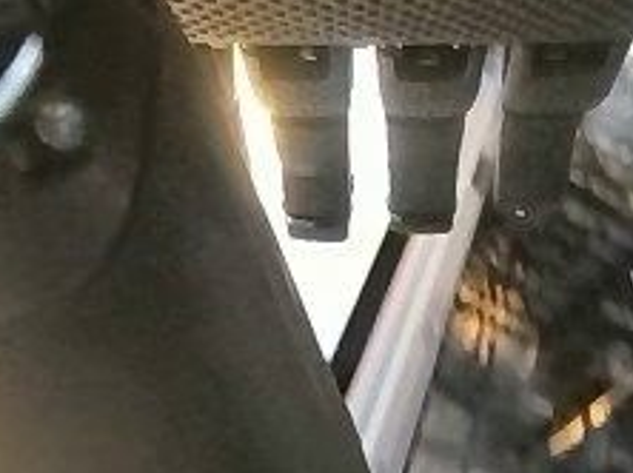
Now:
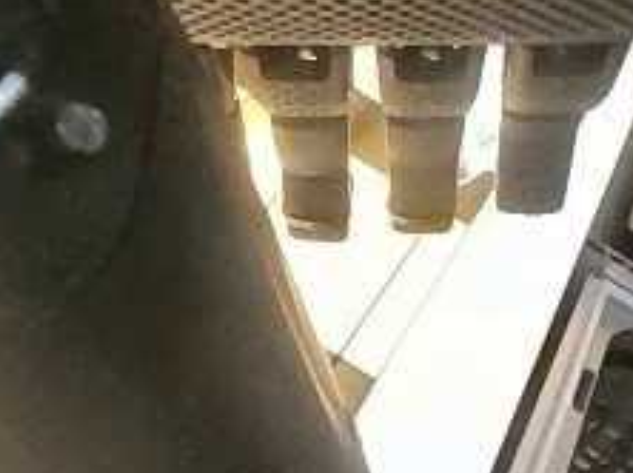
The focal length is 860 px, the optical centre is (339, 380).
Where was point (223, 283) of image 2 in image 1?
on the gripper
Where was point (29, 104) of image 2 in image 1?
on the gripper
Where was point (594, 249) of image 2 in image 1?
hidden
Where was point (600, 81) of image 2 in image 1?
on the gripper
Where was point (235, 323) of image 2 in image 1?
on the gripper
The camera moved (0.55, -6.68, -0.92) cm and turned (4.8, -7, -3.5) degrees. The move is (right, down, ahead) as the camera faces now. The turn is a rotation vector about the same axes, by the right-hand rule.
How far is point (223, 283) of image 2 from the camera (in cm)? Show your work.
Same point in image 1: it moves with the camera, so can't triangulate
Depth by eye ≈ 6.1 cm
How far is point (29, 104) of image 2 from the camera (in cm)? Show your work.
Same point in image 1: it moves with the camera, so can't triangulate
Depth by eye ≈ 5.2 cm
